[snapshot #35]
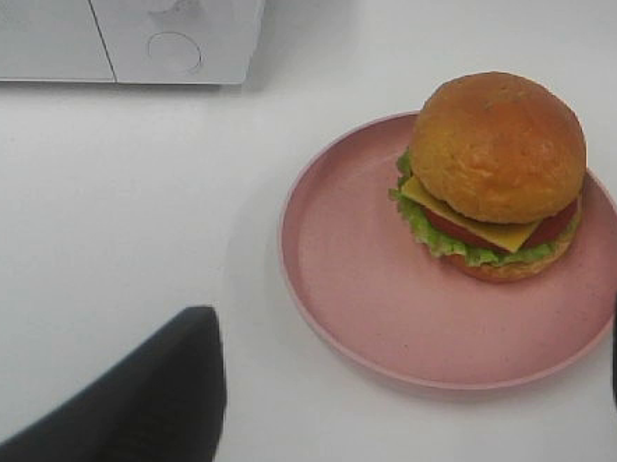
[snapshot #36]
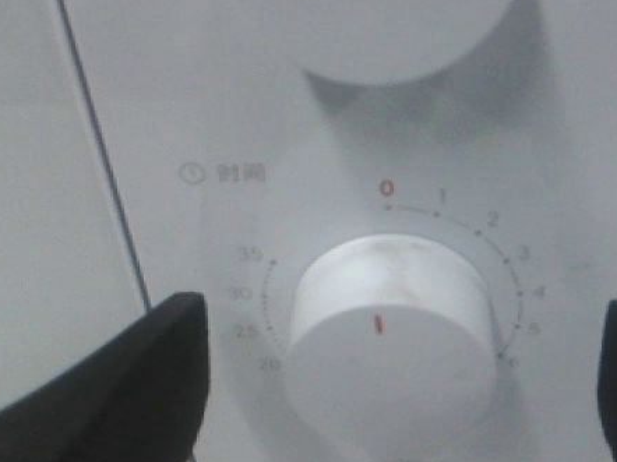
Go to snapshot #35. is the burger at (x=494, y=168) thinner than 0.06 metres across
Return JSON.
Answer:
{"estimate": false}
